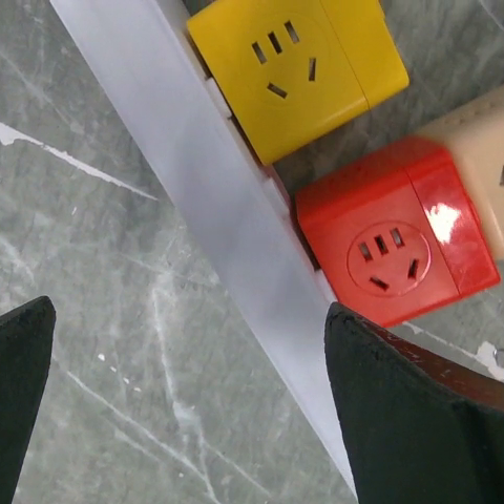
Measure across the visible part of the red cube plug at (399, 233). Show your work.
Actual size ≈ 5.9 cm
Edge pixels: (321, 268), (471, 201)
Size in the image = √((471 − 321)² + (268 − 201)²) = 164 px
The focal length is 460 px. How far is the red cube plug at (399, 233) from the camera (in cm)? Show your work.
Distance from the camera = focal length × actual size ÷ size in the image = 460 × 5.9 ÷ 164 = 16.5 cm
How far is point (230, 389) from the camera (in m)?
0.27
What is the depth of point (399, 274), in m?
0.17
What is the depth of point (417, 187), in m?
0.17
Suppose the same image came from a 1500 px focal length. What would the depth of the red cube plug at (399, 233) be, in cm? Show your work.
Distance from the camera = focal length × actual size ÷ size in the image = 1500 × 5.9 ÷ 164 = 54.0 cm
